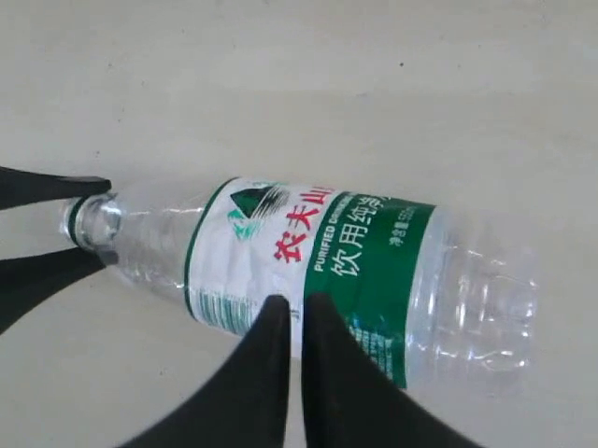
Relative to the jaws, the side-to-side position of the bottle at 374,253 is 0.03 m to the right.
Depth-wise, along the approach, the bottle at 374,253 lies in front of the fingers by 0.03 m.
